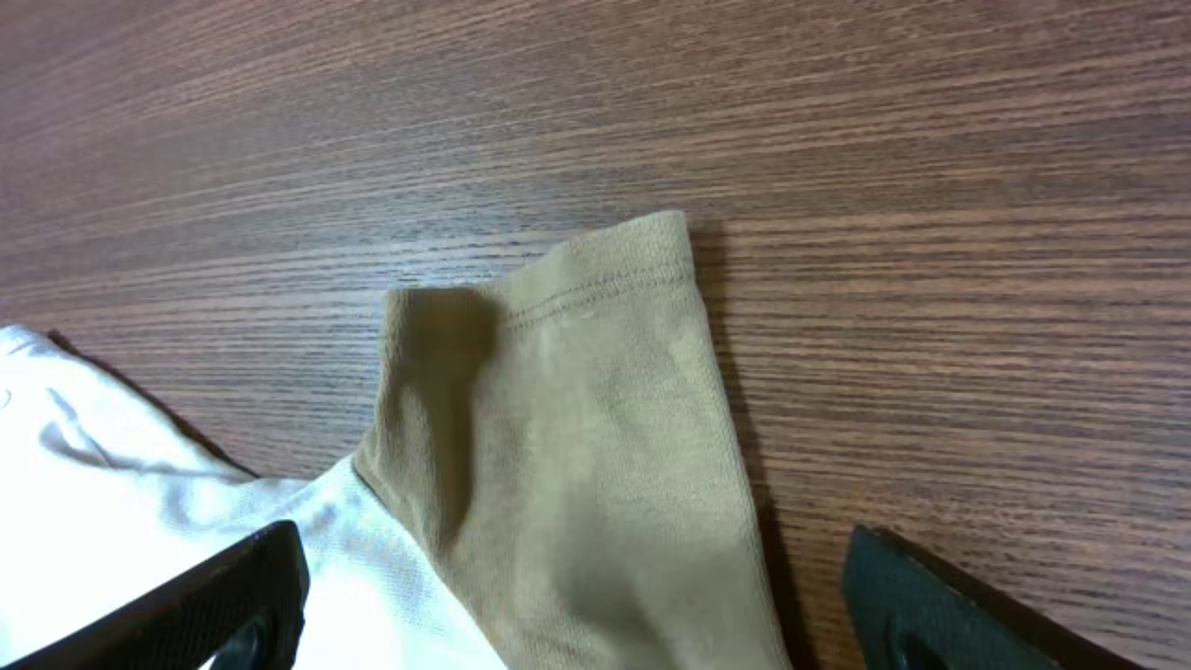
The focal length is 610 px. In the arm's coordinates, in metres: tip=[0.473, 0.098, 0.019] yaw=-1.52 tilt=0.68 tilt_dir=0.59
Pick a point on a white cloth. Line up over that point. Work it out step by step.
White cloth: at (125, 503)
Going straight down, the gripper lands at: (644, 526)
Gap right in the image: about -0.155 m
Gap up in the image: about -0.005 m, after correcting for the viewing angle (in raw pixels, the point is above the landing spot)
Image right, in the arm's axes = (cos(yaw), sin(yaw)) = (cos(-1.52), sin(-1.52)) = (0.051, -0.999)
Image up, in the arm's axes = (-sin(yaw), cos(yaw)) = (0.999, 0.051)
Move = gap right * image right + gap up * image up = -0.155 * (0.051, -0.999) + (-0.005) * (0.999, 0.051) = (-0.013, 0.155) m
Goal = tip + move = (0.473, 0.098) + (-0.013, 0.155) = (0.460, 0.253) m
Length of the move = sqrt((-0.013)^2 + 0.155^2) = 0.156 m
Lined up before moving (within 0.02 m)? 0.156 >= 0.02, so no
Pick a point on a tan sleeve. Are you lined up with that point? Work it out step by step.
Tan sleeve: at (548, 456)
Going straight down, the gripper lands at: (644, 526)
Gap right in the image: about -0.022 m
Gap up in the image: about 0.012 m
Image right, in the arm's axes = (cos(yaw), sin(yaw)) = (cos(-1.52), sin(-1.52)) = (0.051, -0.999)
Image up, in the arm's axes = (-sin(yaw), cos(yaw)) = (0.999, 0.051)
Move = gap right * image right + gap up * image up = -0.022 * (0.051, -0.999) + 0.012 * (0.999, 0.051) = (0.011, 0.023) m
Goal = tip + move = (0.473, 0.098) + (0.011, 0.023) = (0.484, 0.121) m
Length of the move = sqrt(0.011^2 + 0.023^2) = 0.025 m
Lined up (within 0.02 m)? 0.025 >= 0.02, so no
